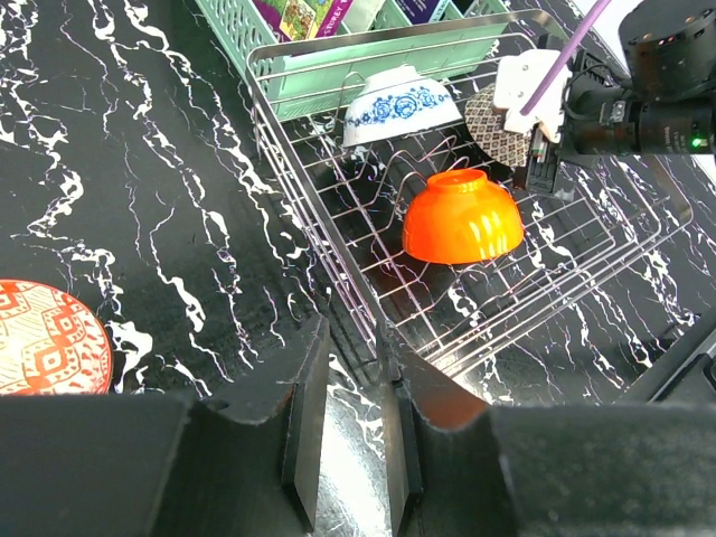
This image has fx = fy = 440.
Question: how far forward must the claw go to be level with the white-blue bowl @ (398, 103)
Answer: 27.3 centimeters

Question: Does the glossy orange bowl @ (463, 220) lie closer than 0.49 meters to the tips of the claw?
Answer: Yes

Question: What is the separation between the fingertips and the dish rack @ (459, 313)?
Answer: 33.0 centimeters

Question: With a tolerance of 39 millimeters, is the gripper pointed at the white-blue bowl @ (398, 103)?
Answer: No

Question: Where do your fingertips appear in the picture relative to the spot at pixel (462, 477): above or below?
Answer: Above

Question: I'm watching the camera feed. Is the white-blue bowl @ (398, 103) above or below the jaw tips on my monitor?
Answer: Above

